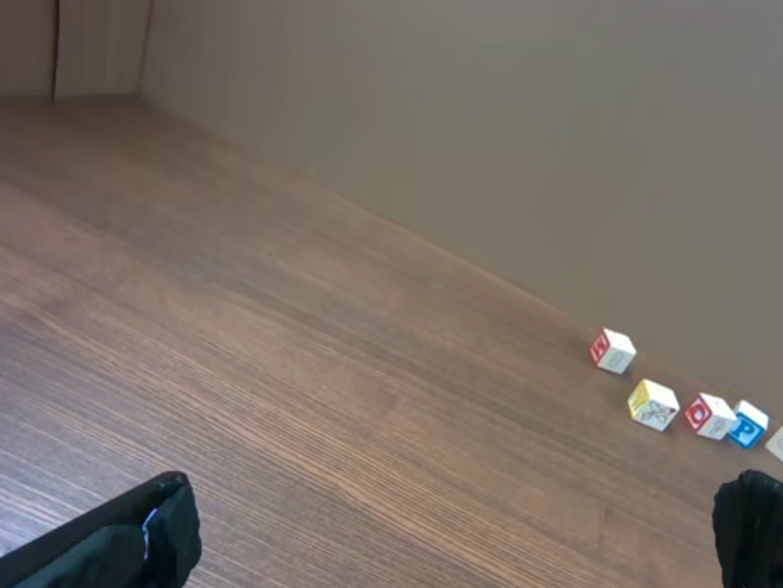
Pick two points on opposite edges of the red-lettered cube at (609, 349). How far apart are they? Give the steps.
Real size ≈ 3.9 cm
Edges: (594, 342), (630, 360)
Size in the image = sqrt((630 - 594)^2 + (360 - 342)^2) = 40 px
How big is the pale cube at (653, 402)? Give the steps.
Real size ≈ 3.8 cm
Edges: (643, 424), (662, 386)
Size in the image = sqrt((662 - 643)^2 + (424 - 386)^2) = 42 px
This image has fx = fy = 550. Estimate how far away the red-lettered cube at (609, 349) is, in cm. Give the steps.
Depth = focal length * real size / size in the image = 550 * 3.9 / 40 = 53.6 cm
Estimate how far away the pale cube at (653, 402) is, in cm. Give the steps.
Depth = focal length * real size / size in the image = 550 * 3.8 / 42 = 49.8 cm
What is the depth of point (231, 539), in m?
0.254
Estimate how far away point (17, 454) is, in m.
0.245
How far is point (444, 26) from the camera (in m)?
0.546
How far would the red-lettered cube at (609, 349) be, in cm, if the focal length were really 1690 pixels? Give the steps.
Depth = focal length * real size / size in the image = 1690 * 3.9 / 40 = 164.8 cm
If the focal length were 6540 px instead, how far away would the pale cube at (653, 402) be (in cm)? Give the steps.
Depth = focal length * real size / size in the image = 6540 * 3.8 / 42 = 591.7 cm
